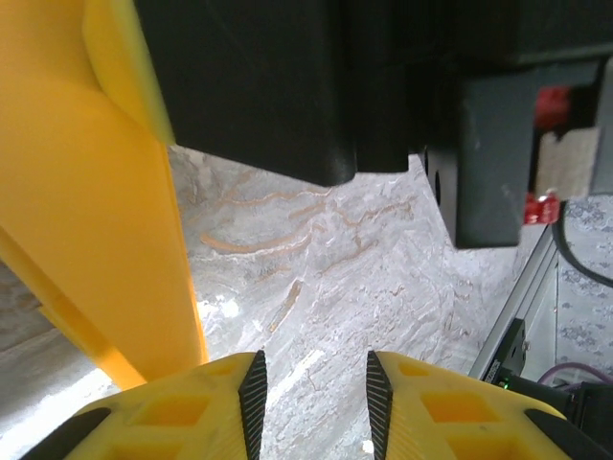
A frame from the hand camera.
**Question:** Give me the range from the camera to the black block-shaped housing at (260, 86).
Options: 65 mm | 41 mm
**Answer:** 65 mm

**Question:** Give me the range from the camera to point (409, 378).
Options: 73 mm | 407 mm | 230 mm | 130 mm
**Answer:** 73 mm

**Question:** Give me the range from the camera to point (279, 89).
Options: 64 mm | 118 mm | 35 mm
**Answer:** 64 mm

